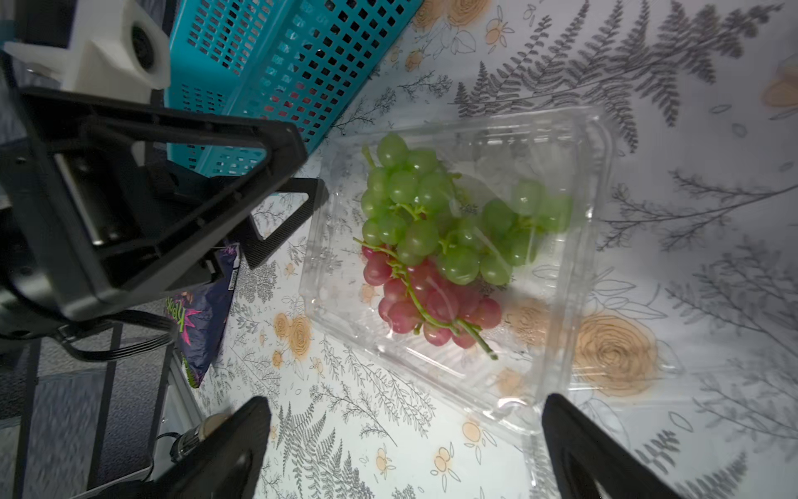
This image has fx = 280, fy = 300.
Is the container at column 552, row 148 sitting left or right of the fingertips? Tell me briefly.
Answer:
Looks like right.
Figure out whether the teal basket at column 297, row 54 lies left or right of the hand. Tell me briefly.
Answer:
Left, judging by the image.
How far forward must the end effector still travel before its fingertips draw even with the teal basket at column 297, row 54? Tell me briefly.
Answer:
20.9cm forward.
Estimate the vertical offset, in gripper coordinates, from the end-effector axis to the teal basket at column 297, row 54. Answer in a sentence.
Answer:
Shift 12.0cm up.
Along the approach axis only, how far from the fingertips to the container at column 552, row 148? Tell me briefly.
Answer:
11.9cm or so.
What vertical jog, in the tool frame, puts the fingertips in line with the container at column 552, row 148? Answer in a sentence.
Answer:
Move 6.4cm up.
